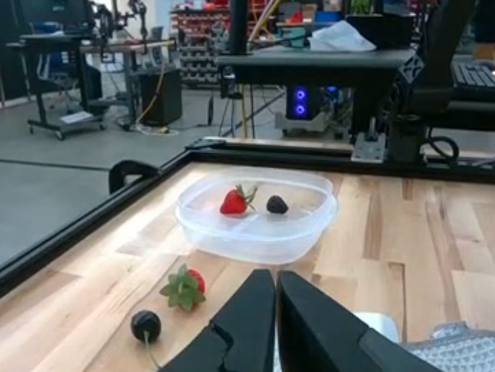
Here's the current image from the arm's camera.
What left/right and up/down correction puts the dark berry at 146,324 dead ahead of the jaws?
Left: 8.1 cm / down: 15.2 cm.
What distance along the pointing axis separates the jaws from the dark berry at 146,324?
20.9 cm.
